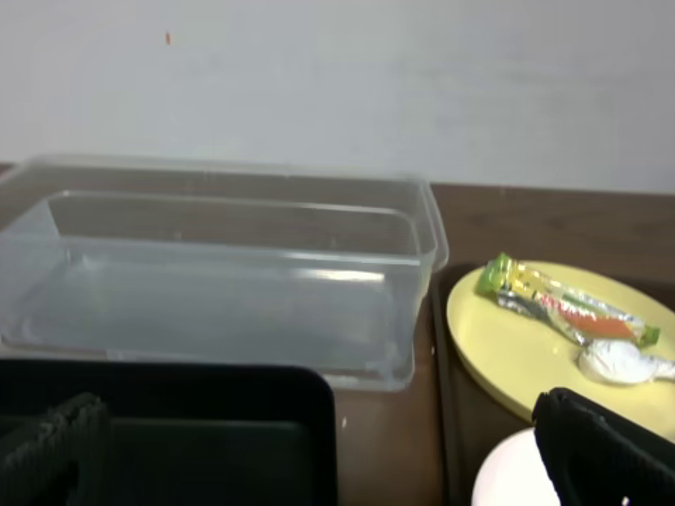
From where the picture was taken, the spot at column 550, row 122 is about 57 cm away.
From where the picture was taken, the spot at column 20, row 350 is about 32 cm away.
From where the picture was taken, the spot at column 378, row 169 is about 60 cm away.
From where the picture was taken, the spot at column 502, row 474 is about 22 cm away.
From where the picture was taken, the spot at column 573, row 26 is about 51 cm away.
